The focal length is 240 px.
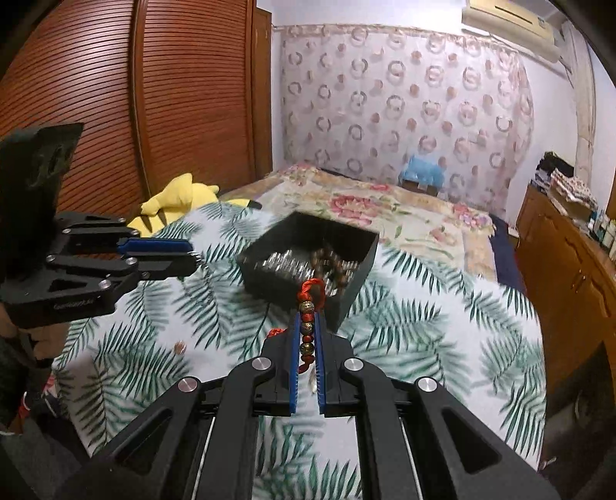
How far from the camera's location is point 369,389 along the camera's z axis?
0.066m

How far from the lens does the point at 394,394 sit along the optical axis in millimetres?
68

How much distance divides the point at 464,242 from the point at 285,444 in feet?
3.535

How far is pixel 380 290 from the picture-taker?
29.3cm

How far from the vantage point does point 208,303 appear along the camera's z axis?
0.278 metres

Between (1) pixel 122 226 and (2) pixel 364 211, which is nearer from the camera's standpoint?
(1) pixel 122 226

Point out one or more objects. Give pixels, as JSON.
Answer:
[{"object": "red beaded cord bracelet", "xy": [308, 327]}]

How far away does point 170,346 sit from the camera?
224 millimetres

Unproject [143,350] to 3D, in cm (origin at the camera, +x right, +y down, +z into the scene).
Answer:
(-19.1, 10.7, 21.4)

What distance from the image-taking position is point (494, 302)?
260 mm

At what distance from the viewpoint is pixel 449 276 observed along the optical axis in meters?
0.308

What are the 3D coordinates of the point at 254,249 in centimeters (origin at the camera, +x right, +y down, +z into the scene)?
(-6.4, -1.3, 28.3)

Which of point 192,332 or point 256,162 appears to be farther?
point 256,162

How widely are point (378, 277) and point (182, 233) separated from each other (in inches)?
14.09

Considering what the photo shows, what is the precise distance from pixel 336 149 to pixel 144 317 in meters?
2.161

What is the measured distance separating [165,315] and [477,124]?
2.184m

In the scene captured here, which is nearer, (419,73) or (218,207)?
(218,207)

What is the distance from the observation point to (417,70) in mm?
1294
